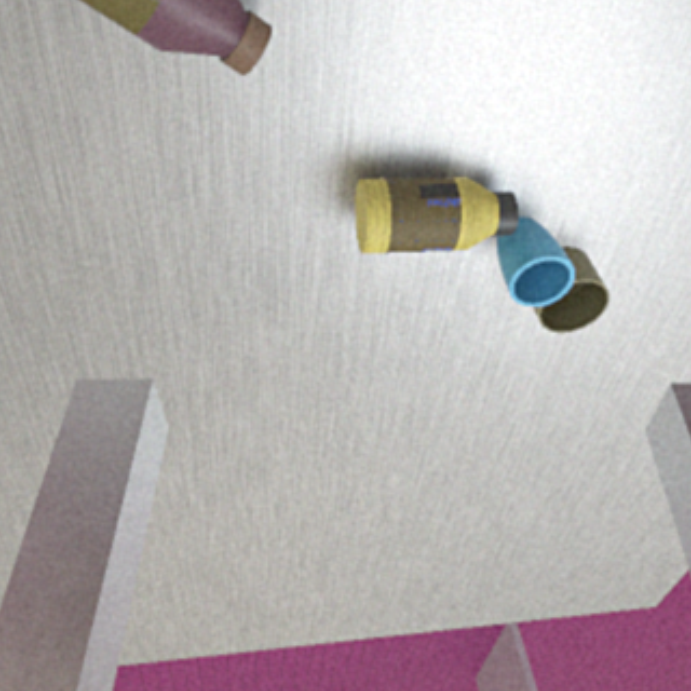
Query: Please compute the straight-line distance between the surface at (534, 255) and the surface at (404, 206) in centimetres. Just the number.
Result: 9.8
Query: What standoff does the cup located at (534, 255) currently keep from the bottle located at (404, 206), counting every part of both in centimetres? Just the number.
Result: 1.0
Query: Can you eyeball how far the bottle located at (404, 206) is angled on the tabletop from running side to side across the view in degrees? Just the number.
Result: 4
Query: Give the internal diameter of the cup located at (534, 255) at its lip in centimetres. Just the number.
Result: 4.0
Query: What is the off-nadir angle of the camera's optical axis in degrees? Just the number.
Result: 47
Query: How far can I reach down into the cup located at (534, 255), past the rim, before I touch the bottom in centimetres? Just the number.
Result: 4.8
